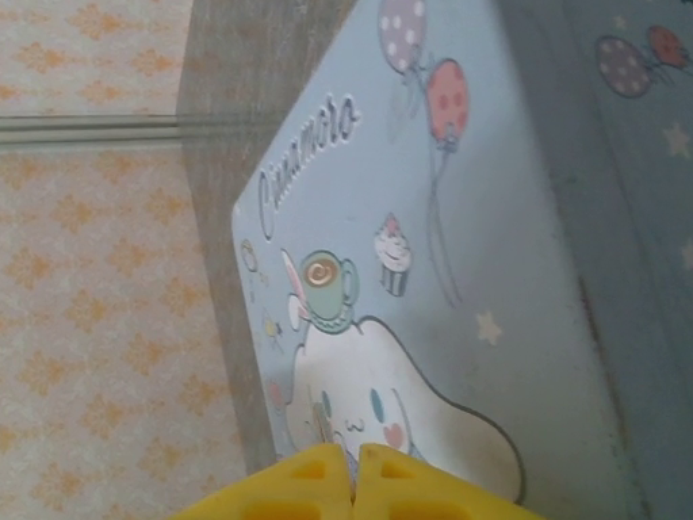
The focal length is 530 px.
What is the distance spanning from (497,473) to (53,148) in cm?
83.5

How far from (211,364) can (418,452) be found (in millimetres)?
706

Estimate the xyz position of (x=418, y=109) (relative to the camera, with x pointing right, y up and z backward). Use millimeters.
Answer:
(14, 28, -99)

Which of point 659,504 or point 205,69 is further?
point 205,69

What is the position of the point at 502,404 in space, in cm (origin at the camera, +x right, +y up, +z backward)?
(2.3, -2.1, -7.7)

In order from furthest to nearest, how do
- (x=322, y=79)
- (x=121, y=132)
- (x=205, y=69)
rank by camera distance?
(x=121, y=132) > (x=205, y=69) > (x=322, y=79)

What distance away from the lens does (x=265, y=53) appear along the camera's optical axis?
387 millimetres

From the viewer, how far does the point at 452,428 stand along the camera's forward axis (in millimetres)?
89

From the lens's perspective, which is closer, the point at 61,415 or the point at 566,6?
the point at 566,6

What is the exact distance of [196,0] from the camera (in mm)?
558

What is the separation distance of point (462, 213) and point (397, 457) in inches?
1.66

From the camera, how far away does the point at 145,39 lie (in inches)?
25.17

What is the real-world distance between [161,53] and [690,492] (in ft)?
2.354

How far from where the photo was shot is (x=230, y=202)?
544 millimetres

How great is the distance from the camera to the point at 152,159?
81.3 centimetres

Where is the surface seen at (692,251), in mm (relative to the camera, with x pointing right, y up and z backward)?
(58, 1, -86)

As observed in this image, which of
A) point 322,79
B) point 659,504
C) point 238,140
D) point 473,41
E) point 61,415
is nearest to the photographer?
point 659,504

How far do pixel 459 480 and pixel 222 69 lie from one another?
0.492 m

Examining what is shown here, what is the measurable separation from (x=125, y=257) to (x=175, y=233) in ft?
0.260

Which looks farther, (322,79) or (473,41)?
(322,79)

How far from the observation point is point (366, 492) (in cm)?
7.2

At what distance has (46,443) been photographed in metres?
0.662

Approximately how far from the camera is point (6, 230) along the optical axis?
71.4 cm
